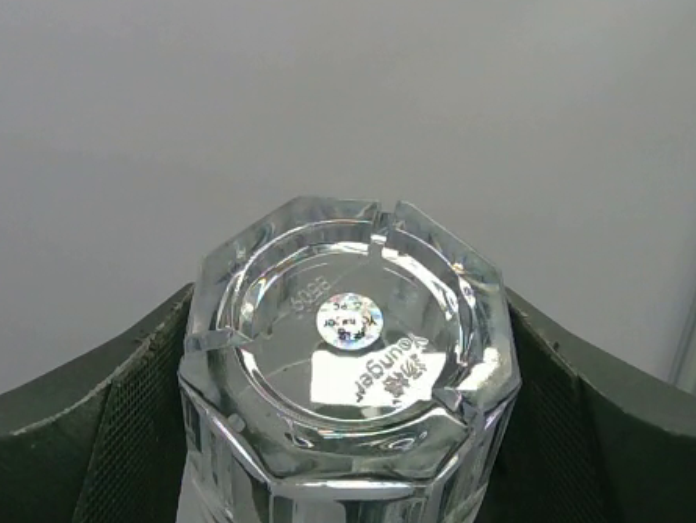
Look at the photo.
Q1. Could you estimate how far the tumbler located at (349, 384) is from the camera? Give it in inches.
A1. 4.6

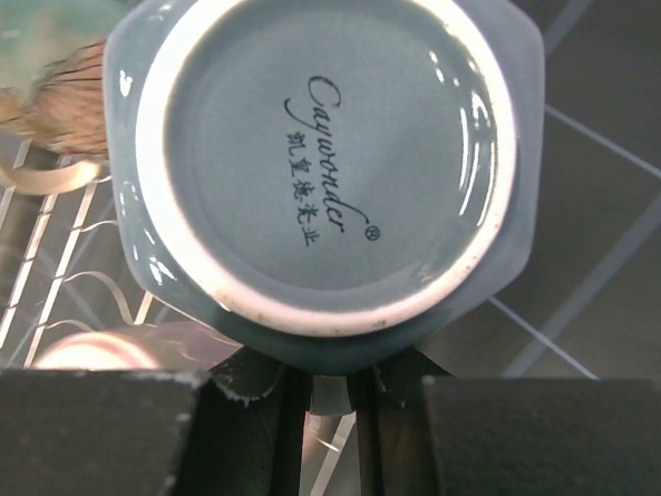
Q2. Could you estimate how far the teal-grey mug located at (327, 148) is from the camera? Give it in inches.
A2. 3.1

